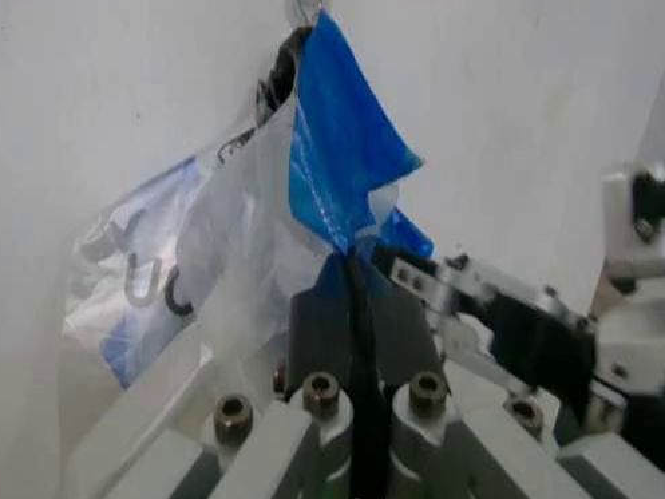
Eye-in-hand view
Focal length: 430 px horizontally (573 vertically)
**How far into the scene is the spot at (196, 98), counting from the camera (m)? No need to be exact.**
0.34 m.

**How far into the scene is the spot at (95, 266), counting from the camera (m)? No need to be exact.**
0.31 m.

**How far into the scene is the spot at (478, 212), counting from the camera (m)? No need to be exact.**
0.51 m.

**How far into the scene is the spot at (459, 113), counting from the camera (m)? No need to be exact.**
0.47 m.

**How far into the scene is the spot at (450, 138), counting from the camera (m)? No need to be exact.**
0.47 m.

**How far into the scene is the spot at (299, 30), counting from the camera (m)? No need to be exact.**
0.36 m.

